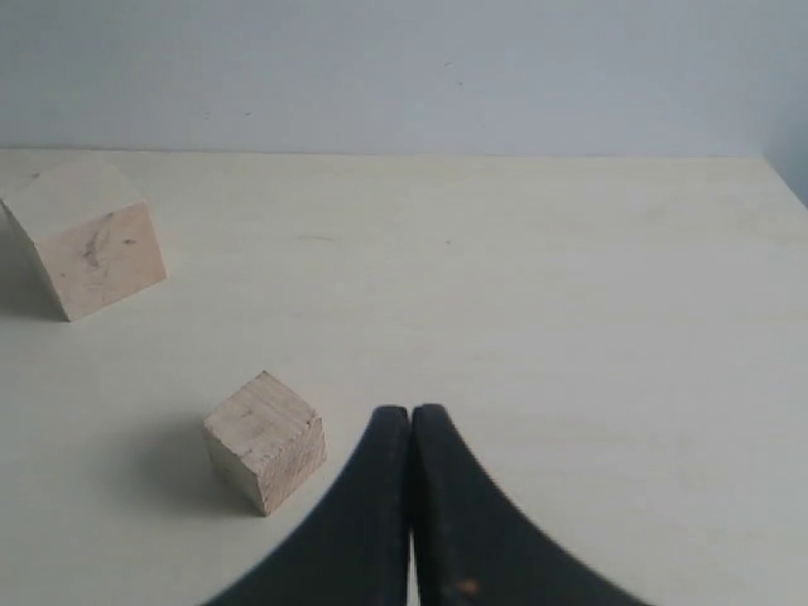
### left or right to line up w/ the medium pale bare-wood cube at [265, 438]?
left

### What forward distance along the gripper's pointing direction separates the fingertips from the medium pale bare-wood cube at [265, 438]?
19.5cm

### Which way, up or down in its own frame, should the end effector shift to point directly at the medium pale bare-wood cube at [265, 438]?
down

